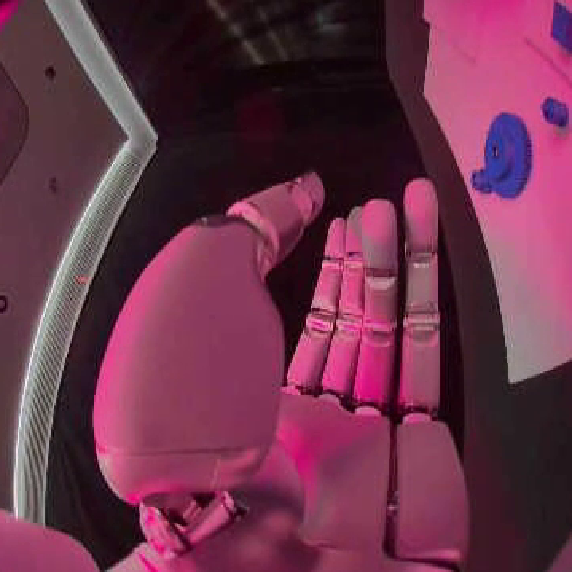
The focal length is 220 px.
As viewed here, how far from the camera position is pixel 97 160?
3.196ft

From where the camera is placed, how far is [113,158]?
107.6cm

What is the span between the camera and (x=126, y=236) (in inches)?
42.49

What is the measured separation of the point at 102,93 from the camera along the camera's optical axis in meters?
0.877

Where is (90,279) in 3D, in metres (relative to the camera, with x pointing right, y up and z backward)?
(-1.225, 0.010, -0.996)

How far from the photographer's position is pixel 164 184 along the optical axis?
1.148 m

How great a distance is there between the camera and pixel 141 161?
1.267 metres

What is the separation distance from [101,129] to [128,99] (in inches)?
11.48

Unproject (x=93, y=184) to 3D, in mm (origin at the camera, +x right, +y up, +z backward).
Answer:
(-1255, 514, -976)

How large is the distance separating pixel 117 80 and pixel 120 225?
0.878 m

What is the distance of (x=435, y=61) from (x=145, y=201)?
1.482 m

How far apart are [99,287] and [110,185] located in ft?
1.857

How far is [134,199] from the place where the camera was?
1193 mm

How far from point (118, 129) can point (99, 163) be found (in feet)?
0.822

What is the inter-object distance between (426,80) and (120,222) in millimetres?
1635

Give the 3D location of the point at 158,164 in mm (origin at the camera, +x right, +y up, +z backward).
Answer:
(-909, 686, -1258)

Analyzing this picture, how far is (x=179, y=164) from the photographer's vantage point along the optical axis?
117.4 centimetres

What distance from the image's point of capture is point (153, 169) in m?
1.256
